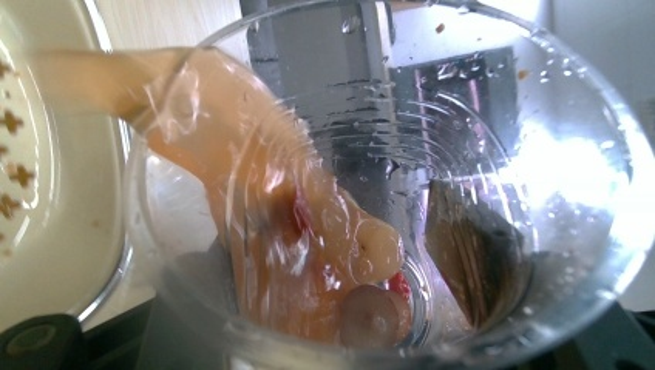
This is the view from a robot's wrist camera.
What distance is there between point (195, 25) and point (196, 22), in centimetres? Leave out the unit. 0.6
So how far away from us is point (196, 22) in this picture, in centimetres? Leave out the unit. 39.2
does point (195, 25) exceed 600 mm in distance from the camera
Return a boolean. False
